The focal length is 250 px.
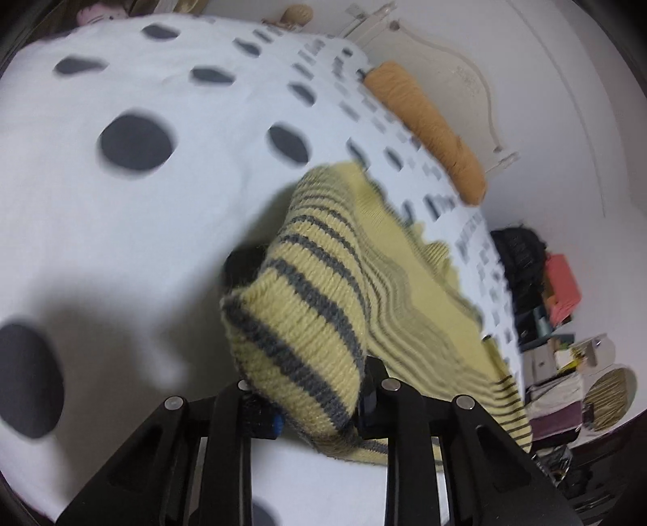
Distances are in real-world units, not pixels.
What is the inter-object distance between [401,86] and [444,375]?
115.3 centimetres

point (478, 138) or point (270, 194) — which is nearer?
point (270, 194)

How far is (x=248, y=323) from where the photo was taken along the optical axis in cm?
6.6

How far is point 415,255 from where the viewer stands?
11.87 inches

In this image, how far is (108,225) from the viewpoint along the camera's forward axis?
10.6 cm

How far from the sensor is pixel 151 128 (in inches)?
5.51

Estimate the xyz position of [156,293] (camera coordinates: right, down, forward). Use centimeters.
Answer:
(-9.2, 1.3, 11.8)

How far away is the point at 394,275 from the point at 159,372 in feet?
0.74

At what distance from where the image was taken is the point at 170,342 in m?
0.11

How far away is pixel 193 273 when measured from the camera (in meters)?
0.14

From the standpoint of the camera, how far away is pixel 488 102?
1204 mm

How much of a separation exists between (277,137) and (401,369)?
26.7cm

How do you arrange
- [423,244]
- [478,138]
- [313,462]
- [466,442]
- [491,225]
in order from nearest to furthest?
[466,442], [313,462], [423,244], [478,138], [491,225]

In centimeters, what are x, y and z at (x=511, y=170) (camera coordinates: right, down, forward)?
(161.4, -83.4, 151.7)

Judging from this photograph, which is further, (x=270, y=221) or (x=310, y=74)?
(x=310, y=74)

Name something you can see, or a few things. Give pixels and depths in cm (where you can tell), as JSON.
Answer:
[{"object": "orange bolster pillow", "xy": [428, 125], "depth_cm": 92.2}, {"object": "white headboard", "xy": [457, 68]}]

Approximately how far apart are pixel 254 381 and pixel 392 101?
3.811 feet

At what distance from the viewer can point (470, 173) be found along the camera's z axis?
102.1 cm
